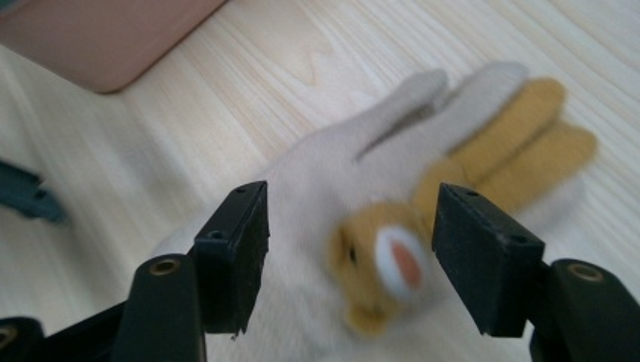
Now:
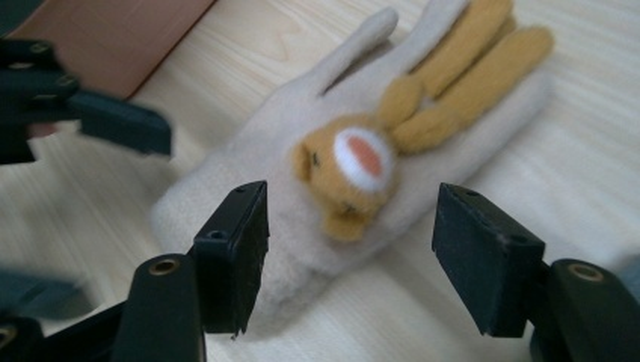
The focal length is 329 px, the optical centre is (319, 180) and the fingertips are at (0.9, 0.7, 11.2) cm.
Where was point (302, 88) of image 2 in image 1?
[337, 146]
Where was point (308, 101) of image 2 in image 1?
[343, 165]
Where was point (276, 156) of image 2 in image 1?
[304, 226]
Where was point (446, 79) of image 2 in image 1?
[486, 168]
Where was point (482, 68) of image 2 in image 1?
[522, 163]
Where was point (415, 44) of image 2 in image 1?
[461, 121]
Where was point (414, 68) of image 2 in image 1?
[456, 149]
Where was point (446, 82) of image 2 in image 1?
[486, 171]
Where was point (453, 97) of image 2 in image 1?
[490, 187]
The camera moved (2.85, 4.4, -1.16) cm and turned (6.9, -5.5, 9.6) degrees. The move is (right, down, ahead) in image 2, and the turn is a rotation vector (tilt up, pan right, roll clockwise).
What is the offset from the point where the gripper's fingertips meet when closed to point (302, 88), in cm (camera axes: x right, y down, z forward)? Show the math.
In image 1: (337, 146)
Lens distortion: small
Without the rotation = (337, 146) rotated by (-6.9, 5.5, -9.6) degrees = (366, 180)
Parallax in y = 180 - 88 = 92 px
Pixels from centre = 180 - 180 = 0 px
Depth = (focal length × move down - pixels from centre × move ahead) / parallax = (329 × 4.4 - 0 × (-1.16)) / 92 = (1447.6 - 0) / 92 = 1447.6 / 92 = 15.7 cm
Right of the camera = (x - centre x) × depth / focal length = (302 - 319) × 15.7 / 329 = -0.8 cm
Down from the camera = (y - centre y) × depth / focal length = (88 - 180) × 15.7 / 329 = -4.4 cm
Offset = (right, down, depth) - fingertips = (-0.8, -4.4, 15.7) - (0.9, 0.7, 11.2) = (-1.7, -5.1, 4.5) cm
Between the fingers? no
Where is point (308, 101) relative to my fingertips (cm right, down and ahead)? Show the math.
In image 1: (343, 165)
Lens distortion: small
Without the rotation = (343, 165) rotated by (-6.9, 5.5, -9.6) degrees = (375, 198)
Parallax in y = 198 - 101 = 97 px
Pixels from centre = 198 - 180 = 18 px
Depth = (focal length × move down - pixels from centre × move ahead) / parallax = (329 × 4.4 - 18 × (-1.16)) / 97 = (1447.6 - (-20.88)) / 97 = 1468.48 / 97 = 15.1 cm
Right of the camera = (x - centre x) × depth / focal length = (308 - 319) × 15.1 / 329 = -0.5 cm
Down from the camera = (y - centre y) × depth / focal length = (101 - 180) × 15.1 / 329 = -3.6 cm
Offset = (right, down, depth) - fingertips = (-0.5, -3.6, 15.1) - (0.9, 0.7, 11.2) = (-1.4, -4.3, 3.9) cm
Between the fingers? no
